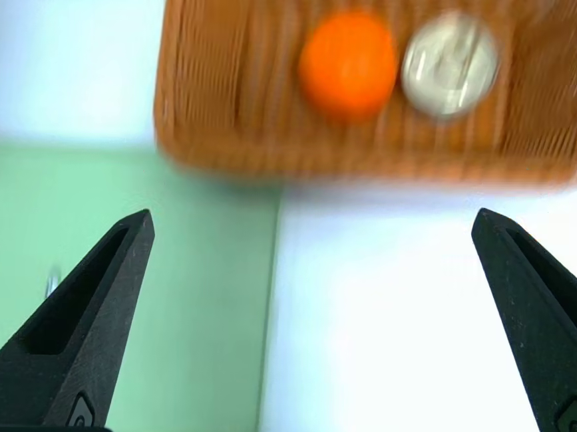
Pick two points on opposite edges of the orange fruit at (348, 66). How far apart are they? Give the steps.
Physical size ≈ 7.0 cm
Edges: (299, 66), (397, 66)
Size in pixels = 397 − 299 = 98 px
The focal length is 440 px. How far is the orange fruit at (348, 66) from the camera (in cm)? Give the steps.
Depth = focal length × physical size / size in pixels = 440 × 7.0 / 98 = 31.4 cm
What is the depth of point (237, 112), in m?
0.374
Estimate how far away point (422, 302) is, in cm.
35.8
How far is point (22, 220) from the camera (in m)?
0.409
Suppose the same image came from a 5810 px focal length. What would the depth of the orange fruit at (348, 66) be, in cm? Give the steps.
Depth = focal length × physical size / size in pixels = 5810 × 7.0 / 98 = 415.0 cm
